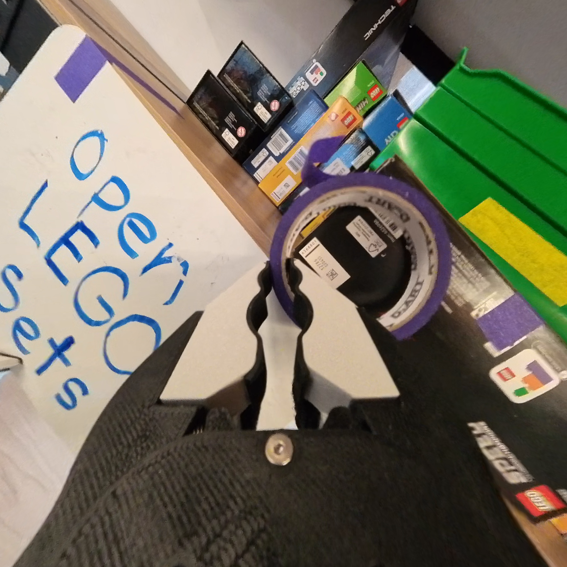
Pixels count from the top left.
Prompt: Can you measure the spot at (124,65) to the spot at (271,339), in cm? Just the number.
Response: 25.2

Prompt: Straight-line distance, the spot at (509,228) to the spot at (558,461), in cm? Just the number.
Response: 15.9

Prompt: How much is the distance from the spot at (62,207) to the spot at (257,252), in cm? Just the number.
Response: 16.8

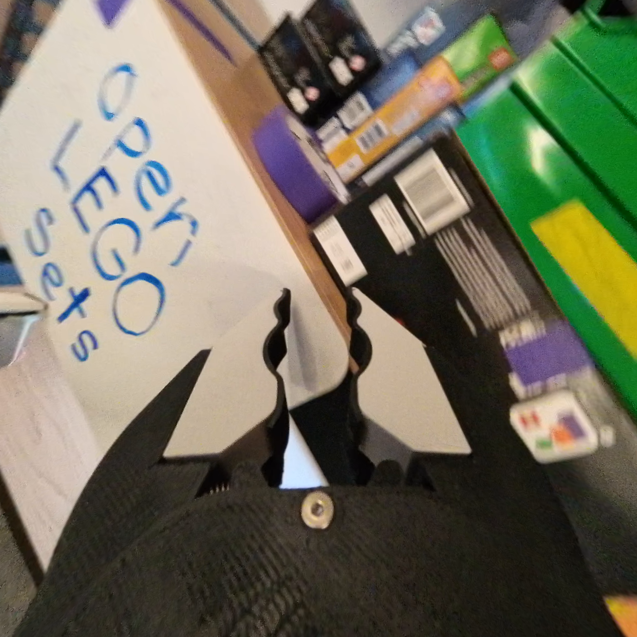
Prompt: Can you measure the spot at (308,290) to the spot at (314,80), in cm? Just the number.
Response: 31.9

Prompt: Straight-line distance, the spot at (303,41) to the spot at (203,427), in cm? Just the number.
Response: 44.0

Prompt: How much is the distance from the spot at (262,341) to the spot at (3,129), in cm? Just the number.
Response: 33.6

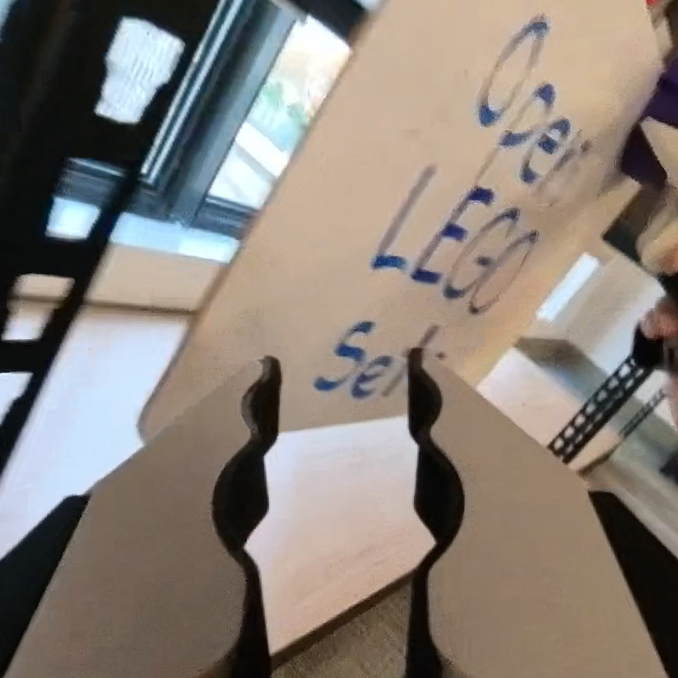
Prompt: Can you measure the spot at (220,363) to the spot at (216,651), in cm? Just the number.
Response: 16.6

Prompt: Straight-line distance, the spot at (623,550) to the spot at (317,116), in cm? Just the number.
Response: 14.5

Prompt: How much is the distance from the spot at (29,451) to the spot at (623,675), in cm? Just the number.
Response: 73.7

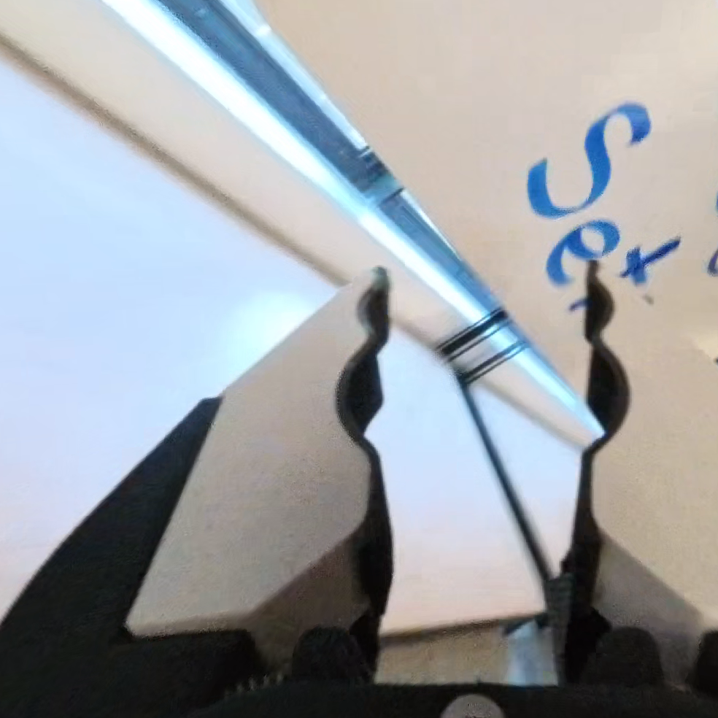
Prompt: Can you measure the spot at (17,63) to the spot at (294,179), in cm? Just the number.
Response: 34.1

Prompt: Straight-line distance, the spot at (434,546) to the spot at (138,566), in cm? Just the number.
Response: 81.7

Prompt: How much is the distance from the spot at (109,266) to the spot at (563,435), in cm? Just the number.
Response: 189.3

